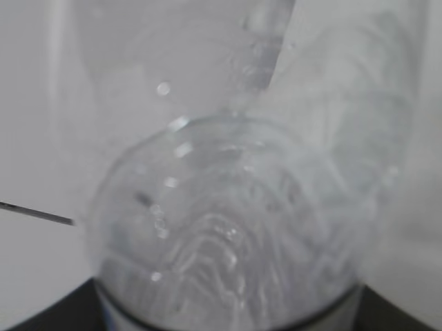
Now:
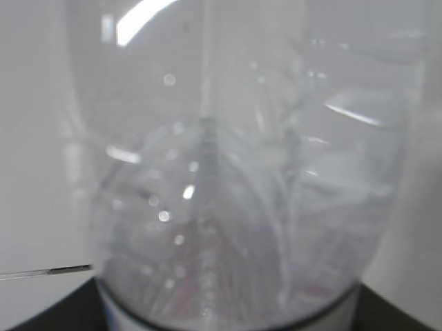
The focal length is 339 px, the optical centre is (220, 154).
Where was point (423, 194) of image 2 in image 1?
[363, 269]
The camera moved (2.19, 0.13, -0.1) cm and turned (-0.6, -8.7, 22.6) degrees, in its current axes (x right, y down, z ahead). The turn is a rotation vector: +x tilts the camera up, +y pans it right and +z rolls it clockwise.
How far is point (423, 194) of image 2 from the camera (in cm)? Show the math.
Match in image 1: (363, 269)
Lens distortion: small
With the camera's turn undone = (363, 269) rotated by (0.6, 8.7, -22.6) degrees = (464, 195)
Disparity in x = 464 - 423 = 41 px
Pixels from centre = 464 - 220 = 244 px
Depth = (focal length * move right - pixels from centre * move ahead) / disparity = (339 * 2.19 - 244 * (-0.1)) / 41 = (742.41 - (-24.4)) / 41 = 766.81 / 41 = 18.7 cm
